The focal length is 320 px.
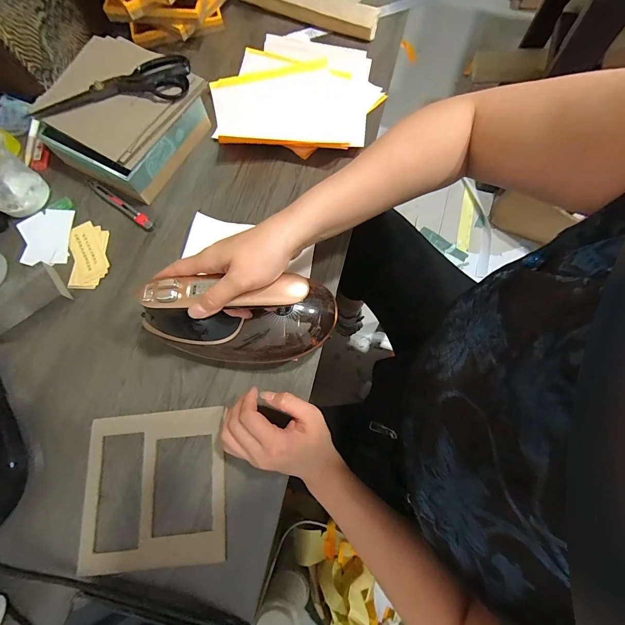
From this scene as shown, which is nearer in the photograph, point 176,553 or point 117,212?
point 176,553

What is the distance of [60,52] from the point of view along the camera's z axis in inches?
21.18

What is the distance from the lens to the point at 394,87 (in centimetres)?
167.8

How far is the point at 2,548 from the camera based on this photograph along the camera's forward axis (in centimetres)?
35.4

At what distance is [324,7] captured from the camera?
0.571 metres

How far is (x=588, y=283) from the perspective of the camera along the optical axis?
0.205 m

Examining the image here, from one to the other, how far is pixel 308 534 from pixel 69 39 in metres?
1.102

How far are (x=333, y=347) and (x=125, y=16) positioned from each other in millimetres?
947

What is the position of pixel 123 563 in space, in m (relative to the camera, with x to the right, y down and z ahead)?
(-0.213, 0.283, 0.355)

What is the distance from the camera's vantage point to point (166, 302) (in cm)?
31.5

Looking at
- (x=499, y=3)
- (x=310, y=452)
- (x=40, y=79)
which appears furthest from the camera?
(x=499, y=3)

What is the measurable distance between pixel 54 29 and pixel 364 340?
1048 mm

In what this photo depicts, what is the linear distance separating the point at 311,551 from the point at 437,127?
86.3 cm

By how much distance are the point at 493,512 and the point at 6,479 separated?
50.8cm

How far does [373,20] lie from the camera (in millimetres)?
567

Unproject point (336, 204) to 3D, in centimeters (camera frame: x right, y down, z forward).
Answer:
(2.3, -10.2, 30.0)

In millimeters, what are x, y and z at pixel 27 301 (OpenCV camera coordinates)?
(-390, -15, 432)

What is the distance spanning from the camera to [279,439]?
31.4 centimetres

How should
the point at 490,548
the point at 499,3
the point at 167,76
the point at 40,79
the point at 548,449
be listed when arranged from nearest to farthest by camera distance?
the point at 548,449 → the point at 490,548 → the point at 167,76 → the point at 40,79 → the point at 499,3

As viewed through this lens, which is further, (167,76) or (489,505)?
(167,76)

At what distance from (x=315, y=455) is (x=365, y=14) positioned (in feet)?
2.383

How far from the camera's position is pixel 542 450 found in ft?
0.635

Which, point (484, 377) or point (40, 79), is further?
point (40, 79)
